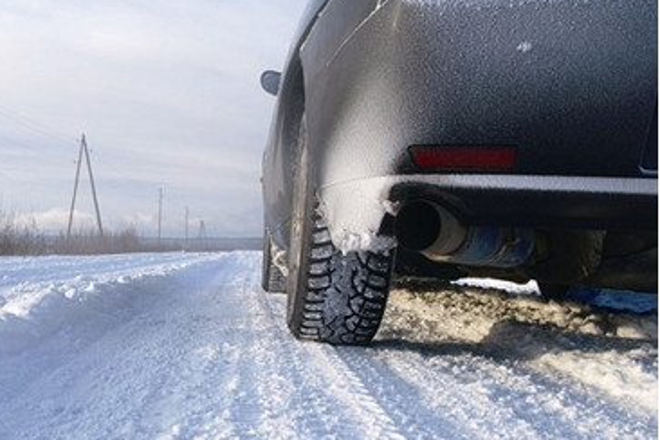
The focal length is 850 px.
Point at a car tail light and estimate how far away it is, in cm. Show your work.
Pixel: (462, 157)
Edge pixels: (410, 155), (514, 159)
Size in the image = √((514 - 410)² + (159 - 155)²) = 104 px
Physical size ≈ 16.9 cm
Depth = focal length × physical size / size in the image = 850 × 16.9 / 104 = 138.1 cm
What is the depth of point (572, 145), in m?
1.195
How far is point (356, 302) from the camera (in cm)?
258.4
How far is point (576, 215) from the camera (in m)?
1.209
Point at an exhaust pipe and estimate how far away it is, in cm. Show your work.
Pixel: (460, 238)
Edge pixels: (397, 224), (532, 255)
Size in the image = √((532 - 397)² + (255 - 224)²) = 139 px
Physical size ≈ 30.5 cm
Depth = focal length × physical size / size in the image = 850 × 30.5 / 139 = 186.5 cm
